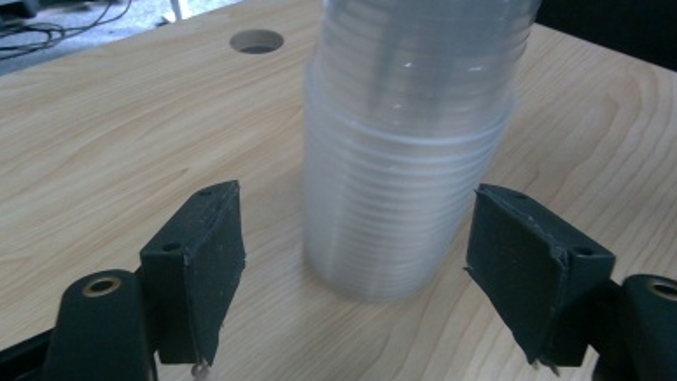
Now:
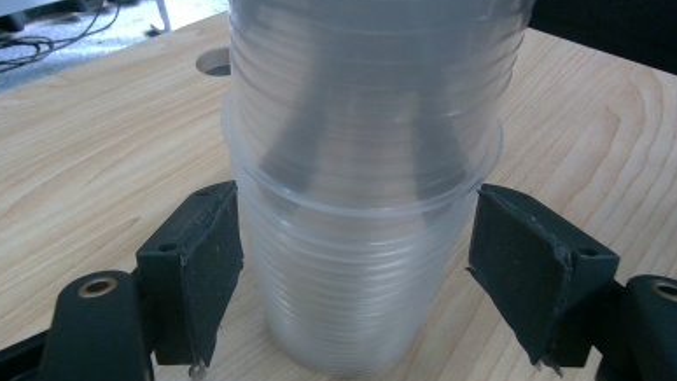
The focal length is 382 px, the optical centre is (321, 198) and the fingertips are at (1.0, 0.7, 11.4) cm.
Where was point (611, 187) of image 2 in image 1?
[608, 161]
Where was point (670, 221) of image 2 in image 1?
[659, 190]
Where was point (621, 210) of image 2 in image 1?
[616, 181]
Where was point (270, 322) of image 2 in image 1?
[311, 251]
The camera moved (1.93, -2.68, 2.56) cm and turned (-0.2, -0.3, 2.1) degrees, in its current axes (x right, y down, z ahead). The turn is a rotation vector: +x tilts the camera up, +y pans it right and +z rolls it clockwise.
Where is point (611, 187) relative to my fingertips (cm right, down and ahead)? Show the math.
In image 1: (608, 161)
Lens distortion: small
Corrected for the turn = (608, 161) rotated by (0.2, 0.3, -2.1) degrees = (610, 149)
Disparity in y = 149 - 187 = -38 px
Pixels from centre = 149 - 198 = -49 px
Depth = (focal length * move down - pixels from centre * move ahead) / disparity = (382 * (-2.68) - (-49) * 2.56) / (-38) = (-1023.76 - (-125.44)) / (-38) = -898.32 / (-38) = 23.6 cm
Right of the camera: about 18.1 cm
Down from the camera: about -0.6 cm
Offset = (right, down, depth) - fingertips = (18.1, -0.6, 23.6) - (1.0, 0.7, 11.4) = (17.1, -1.3, 12.2) cm
Is that point where the fingertips would close? no
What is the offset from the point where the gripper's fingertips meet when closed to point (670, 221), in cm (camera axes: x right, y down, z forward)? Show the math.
In image 1: (659, 190)
Lens distortion: small
Corrected for the turn = (659, 190) rotated by (0.2, 0.3, -2.1) degrees = (662, 176)
Disparity in y = 176 - 221 = -45 px
Pixels from centre = 176 - 198 = -22 px
Depth = (focal length * move down - pixels from centre * move ahead) / disparity = (382 * (-2.68) - (-22) * 2.56) / (-45) = (-1023.76 - (-56.32)) / (-45) = -967.44 / (-45) = 21.5 cm
Right of the camera: about 19.9 cm
Down from the camera: about 1.3 cm
Offset = (right, down, depth) - fingertips = (19.9, 1.3, 21.5) - (1.0, 0.7, 11.4) = (18.9, 0.6, 10.1) cm
Is that point where the fingertips would close? no
